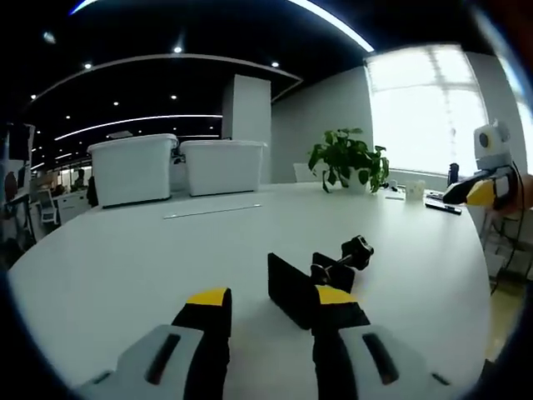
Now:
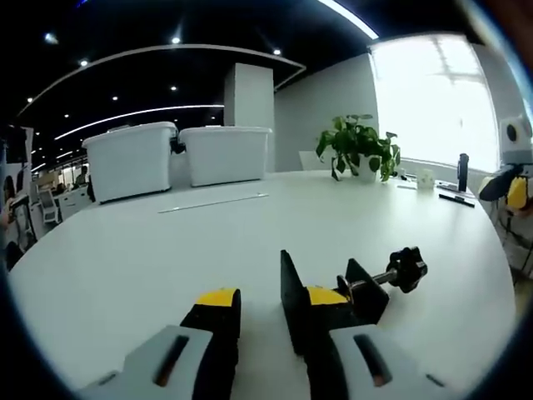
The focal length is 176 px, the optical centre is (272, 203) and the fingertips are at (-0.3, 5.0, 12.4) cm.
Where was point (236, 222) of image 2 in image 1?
[231, 228]
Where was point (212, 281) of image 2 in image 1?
[205, 282]
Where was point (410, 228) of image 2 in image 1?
[394, 236]
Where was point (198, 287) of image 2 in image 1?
[192, 287]
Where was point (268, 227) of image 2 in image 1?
[259, 234]
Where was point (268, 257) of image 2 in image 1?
[258, 257]
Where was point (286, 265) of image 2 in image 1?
[273, 266]
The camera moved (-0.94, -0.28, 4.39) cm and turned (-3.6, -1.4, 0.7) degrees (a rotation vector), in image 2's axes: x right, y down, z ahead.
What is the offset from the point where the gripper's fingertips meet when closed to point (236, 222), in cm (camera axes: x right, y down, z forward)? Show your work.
Match in image 1: (231, 228)
Lens distortion: small
Corrected for the turn = (231, 228) rotated by (3.6, 1.4, -0.7) degrees = (236, 217)
Disparity in y = 217 - 222 = -5 px, too small to triangulate
Depth by eye ~ 30.4 cm
Right of the camera = (x - centre x) * depth / focal length = (236 - 272) * 30.4 / 176 = -6.2 cm
Down from the camera = (y - centre y) * depth / focal length = (222 - 203) * 30.4 / 176 = 3.3 cm
Offset = (right, down, depth) - fingertips = (-6.2, 3.3, 30.4) - (-0.3, 5.0, 12.4) = (-5.9, -1.7, 18.0) cm
Would the fingertips close on that exact spot? no
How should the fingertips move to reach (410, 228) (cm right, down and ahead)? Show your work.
Match in image 1: (394, 236)
Lens distortion: too large to triangulate
Depth by eye ~ 23.4 cm
Right of the camera ~ 24.0 cm
Down from the camera ~ 4.4 cm
Offset = (right, down, depth) - fingertips = (24.0, 4.4, 23.4) - (-0.3, 5.0, 12.4) = (24.3, -0.6, 11.0) cm
Would the fingertips close on that exact spot? no
